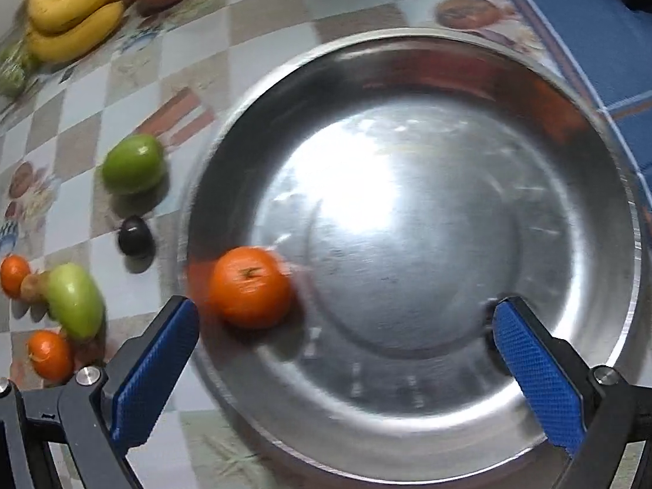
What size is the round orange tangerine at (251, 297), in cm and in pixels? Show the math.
Real size ≈ 3.9 cm
Edges: (251, 246), (251, 330)
Size in the image = 330 - 246 = 84 px
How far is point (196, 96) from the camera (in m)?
0.242
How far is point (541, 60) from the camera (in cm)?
20.6
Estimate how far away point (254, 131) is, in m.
0.195
